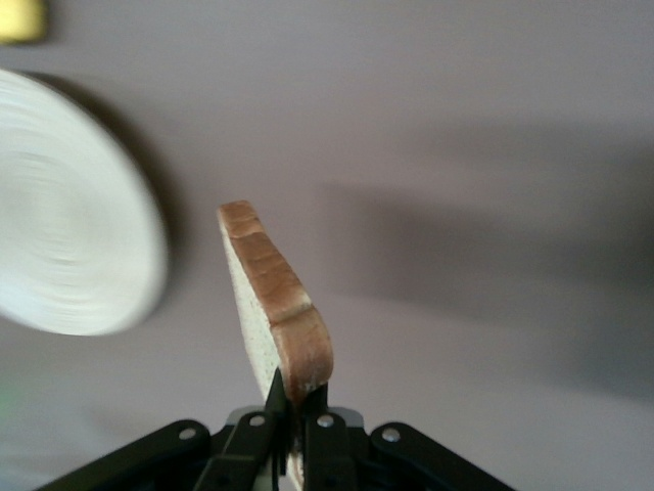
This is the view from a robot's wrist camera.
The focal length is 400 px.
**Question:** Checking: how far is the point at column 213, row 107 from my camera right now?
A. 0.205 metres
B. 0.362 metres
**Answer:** B.

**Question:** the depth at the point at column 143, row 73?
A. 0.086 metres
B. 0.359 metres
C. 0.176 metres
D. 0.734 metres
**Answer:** B.

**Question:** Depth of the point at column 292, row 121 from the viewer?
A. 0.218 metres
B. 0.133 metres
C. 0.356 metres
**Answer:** C.

